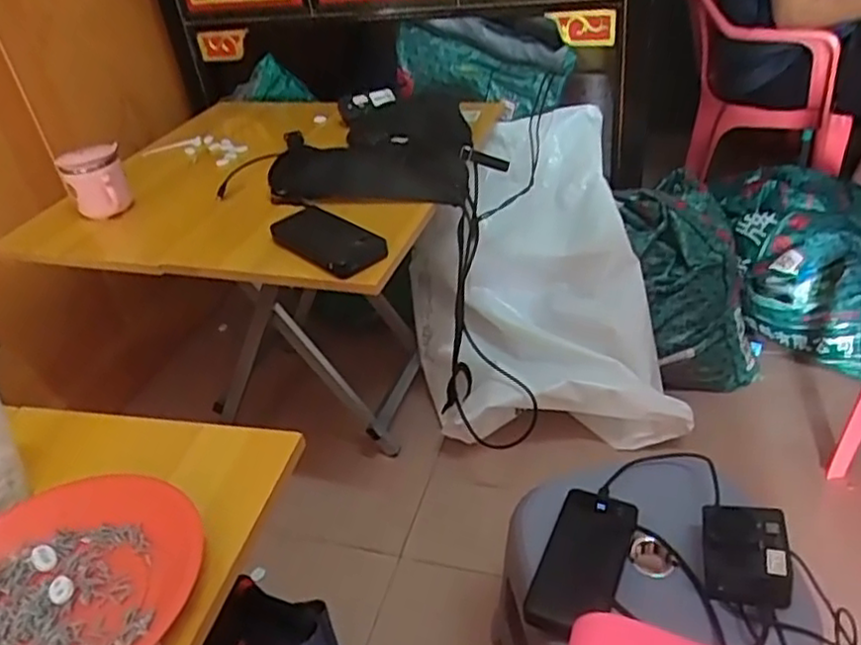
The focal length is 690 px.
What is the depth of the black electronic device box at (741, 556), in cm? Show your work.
Edge pixels: (747, 506), (747, 605)
True size ≈ 9.3 cm
Size in the image = 605 − 506 = 99 px
Distance from the camera = focal length × true size / size in the image = 690 × 9.3 / 99 = 64.8 cm
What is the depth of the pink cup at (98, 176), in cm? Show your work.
Edge pixels: (84, 148), (105, 219)
True size ≈ 10.5 cm
Size in the image = √((105 − 84)² + (219 − 148)²) = 74 px
Distance from the camera = focal length × true size / size in the image = 690 × 10.5 / 74 = 97.9 cm
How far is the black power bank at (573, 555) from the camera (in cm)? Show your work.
Edge pixels: (606, 497), (557, 635)
True size ≈ 14.5 cm
Size in the image = √((606 − 557)² + (635 − 497)²) = 146 px
Distance from the camera = focal length × true size / size in the image = 690 × 14.5 / 146 = 68.5 cm
